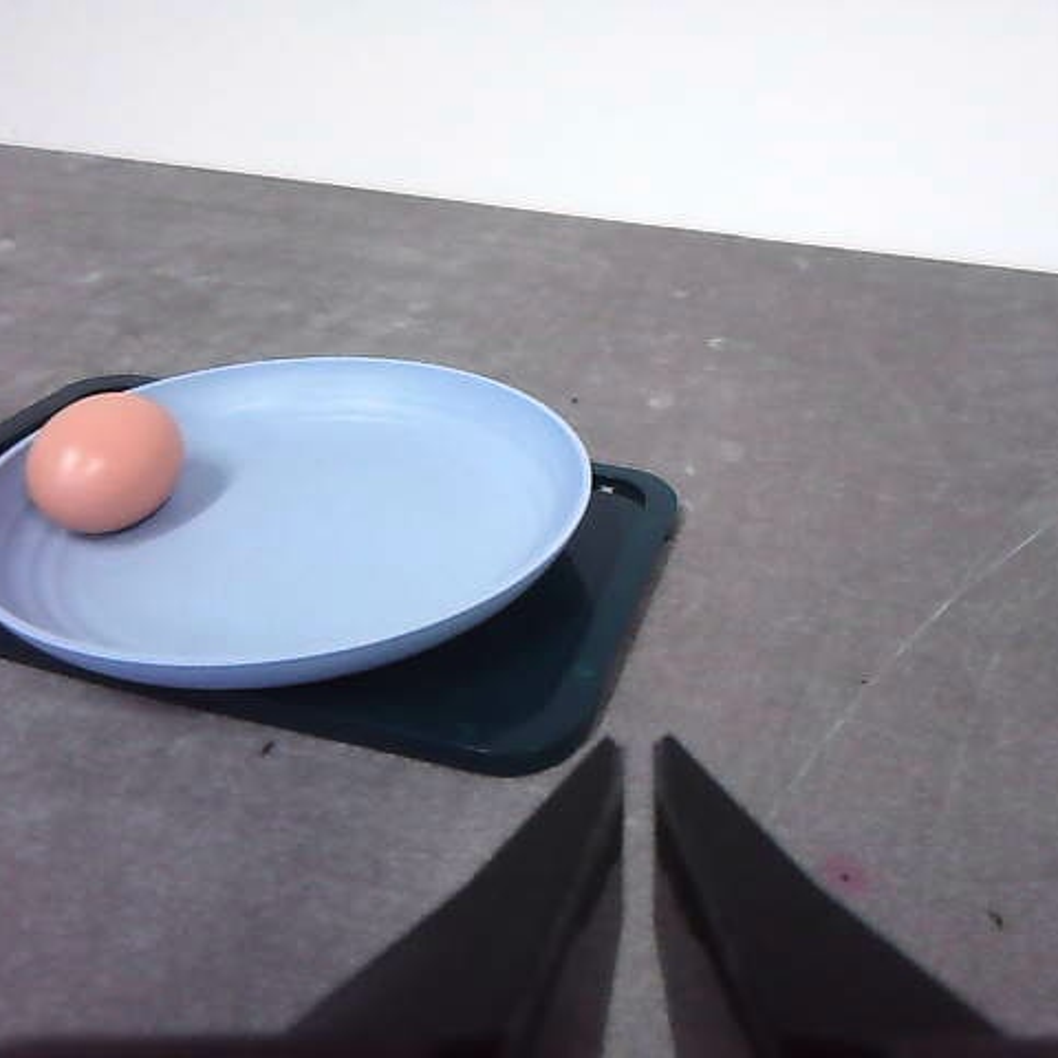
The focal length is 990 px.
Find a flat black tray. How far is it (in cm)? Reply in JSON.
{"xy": [505, 684], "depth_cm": 29.7}
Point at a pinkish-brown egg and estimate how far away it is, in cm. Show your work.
Pixel: (106, 459)
Edges: (104, 395), (104, 534)
Size in the image = 534 - 395 = 139 px
True size ~ 4.9 cm
Depth = focal length * true size / size in the image = 990 * 4.9 / 139 = 34.9 cm
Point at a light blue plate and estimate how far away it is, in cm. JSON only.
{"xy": [351, 530], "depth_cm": 35.3}
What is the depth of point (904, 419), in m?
0.477
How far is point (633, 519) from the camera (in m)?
0.378
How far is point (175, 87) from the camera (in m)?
0.737
